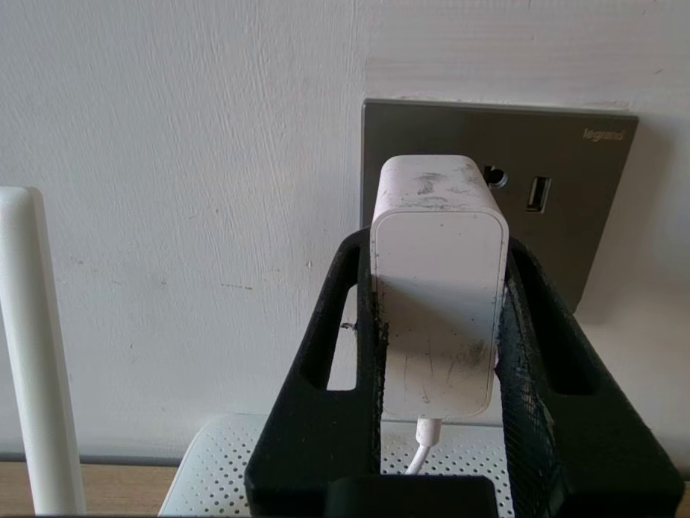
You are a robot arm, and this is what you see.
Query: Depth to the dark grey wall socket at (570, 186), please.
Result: 16.3 cm
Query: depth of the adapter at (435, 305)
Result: 11.1 cm
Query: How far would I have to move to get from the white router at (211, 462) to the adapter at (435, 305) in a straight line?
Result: 15.9 cm
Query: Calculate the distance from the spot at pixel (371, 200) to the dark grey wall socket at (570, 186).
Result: 7.0 cm
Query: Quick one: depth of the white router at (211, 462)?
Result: 22.2 cm
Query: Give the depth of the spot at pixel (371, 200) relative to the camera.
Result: 17.4 cm
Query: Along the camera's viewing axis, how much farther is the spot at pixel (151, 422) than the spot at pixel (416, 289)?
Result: 14.1 cm
